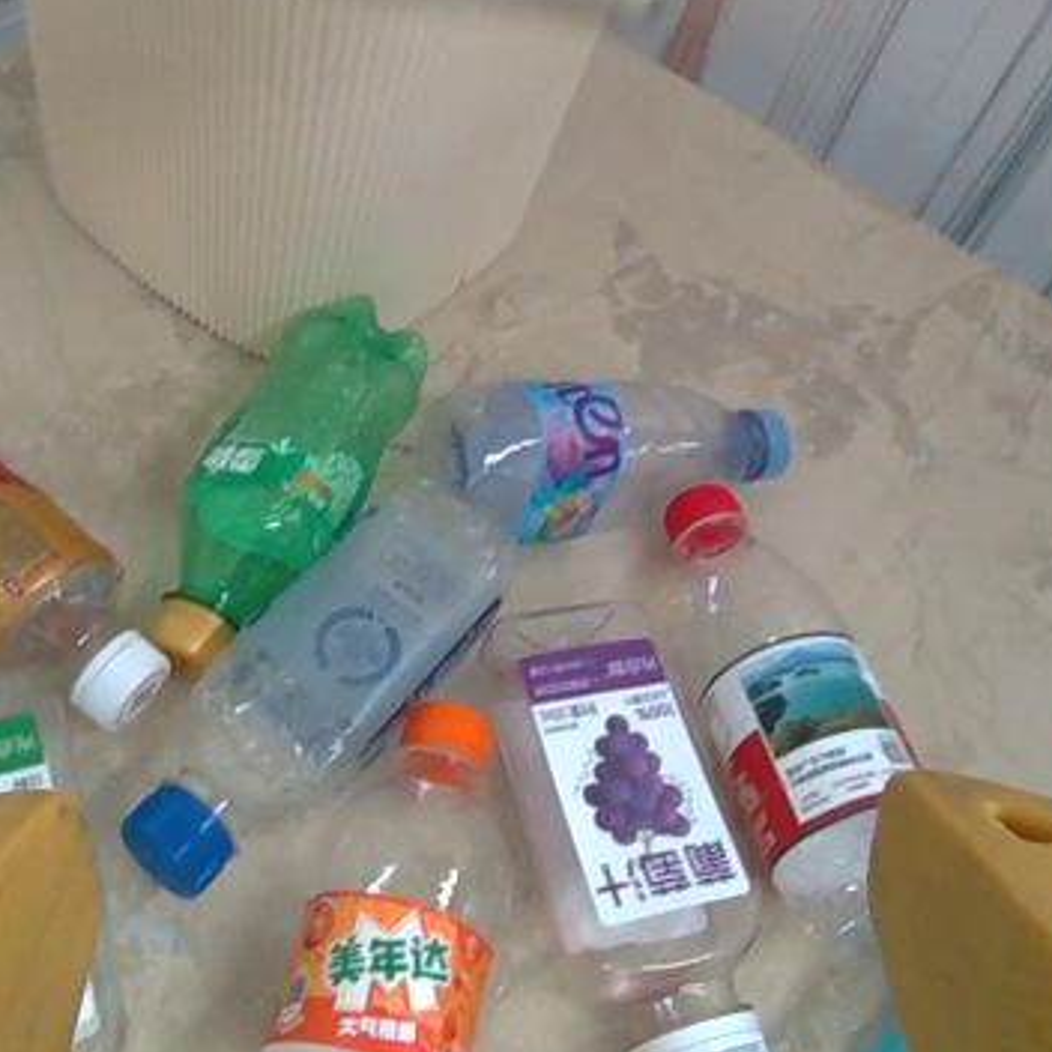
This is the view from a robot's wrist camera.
Seen from in front of a backlit sign showing this photo, does the orange cap at x=449, y=733 appear to the left or right of the green bottle at x=291, y=449?

Right.

Suppose the picture is spun 180°: on which side of the green bottle at x=291, y=449 does the orange cap at x=449, y=733 land, right or left?

Left.

Suppose the right side of the image were blacked out. Would the part of the bin at x=267, y=112 be hidden?

No.

To put the bin at x=267, y=112 dead centre, is aiming the camera a bit more to the right the correct fix?

No.

